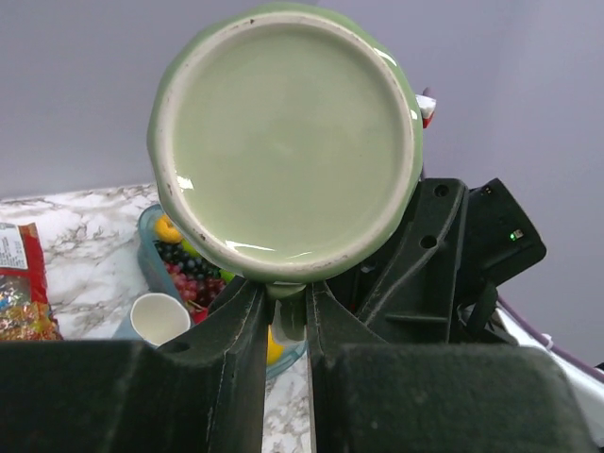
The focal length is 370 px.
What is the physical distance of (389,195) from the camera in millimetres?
100

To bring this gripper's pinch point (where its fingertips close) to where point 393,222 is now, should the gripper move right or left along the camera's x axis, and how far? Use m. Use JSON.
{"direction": "right", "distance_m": 0.031}

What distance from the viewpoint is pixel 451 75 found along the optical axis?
66.7 centimetres

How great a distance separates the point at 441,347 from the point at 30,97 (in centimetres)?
62.1

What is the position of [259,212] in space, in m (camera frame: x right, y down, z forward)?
(-0.012, -0.005, 0.101)

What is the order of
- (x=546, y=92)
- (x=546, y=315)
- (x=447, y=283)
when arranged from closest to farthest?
(x=447, y=283), (x=546, y=92), (x=546, y=315)

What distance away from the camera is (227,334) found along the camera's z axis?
0.083 meters

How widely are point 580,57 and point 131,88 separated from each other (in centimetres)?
71.9

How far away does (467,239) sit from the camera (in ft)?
0.897

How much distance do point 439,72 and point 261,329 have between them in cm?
70.1

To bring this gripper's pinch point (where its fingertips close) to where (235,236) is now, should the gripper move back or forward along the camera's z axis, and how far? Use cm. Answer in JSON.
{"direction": "back", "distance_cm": 4.8}

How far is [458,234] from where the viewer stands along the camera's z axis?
0.195 m

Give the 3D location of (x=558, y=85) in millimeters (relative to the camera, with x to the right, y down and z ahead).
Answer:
(418, -240, 601)

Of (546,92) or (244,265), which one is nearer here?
(244,265)

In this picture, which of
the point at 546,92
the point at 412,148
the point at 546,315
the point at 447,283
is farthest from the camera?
the point at 546,315

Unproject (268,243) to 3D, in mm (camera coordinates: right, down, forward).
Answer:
(-10, 3, 102)

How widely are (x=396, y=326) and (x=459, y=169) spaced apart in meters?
0.607

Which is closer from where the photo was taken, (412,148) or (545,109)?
(412,148)

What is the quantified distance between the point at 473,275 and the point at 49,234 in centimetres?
62.7

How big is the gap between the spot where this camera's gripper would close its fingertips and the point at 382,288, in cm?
4.9

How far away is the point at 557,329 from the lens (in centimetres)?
71.2

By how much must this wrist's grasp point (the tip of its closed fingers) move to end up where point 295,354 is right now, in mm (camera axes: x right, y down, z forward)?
(-9, 204, 518)

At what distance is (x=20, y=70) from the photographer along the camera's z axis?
0.453 meters

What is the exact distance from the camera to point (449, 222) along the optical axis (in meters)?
0.191

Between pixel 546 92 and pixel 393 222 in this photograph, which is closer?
pixel 393 222

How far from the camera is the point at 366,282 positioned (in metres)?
0.228

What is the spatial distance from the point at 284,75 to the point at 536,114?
686 mm
